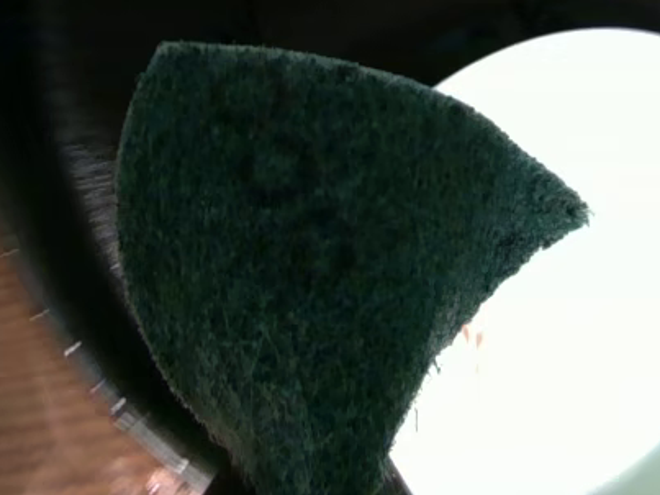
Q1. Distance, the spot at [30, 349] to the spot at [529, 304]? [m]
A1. Approx. 0.161 meters.

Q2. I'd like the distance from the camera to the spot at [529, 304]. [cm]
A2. Approx. 18.7 centimeters.

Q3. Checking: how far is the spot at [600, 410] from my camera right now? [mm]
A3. Approx. 210 millimeters.

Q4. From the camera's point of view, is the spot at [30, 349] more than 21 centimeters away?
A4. No.

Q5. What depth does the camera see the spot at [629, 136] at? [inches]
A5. Approx. 6.8 inches.

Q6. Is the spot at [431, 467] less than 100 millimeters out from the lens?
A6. No.

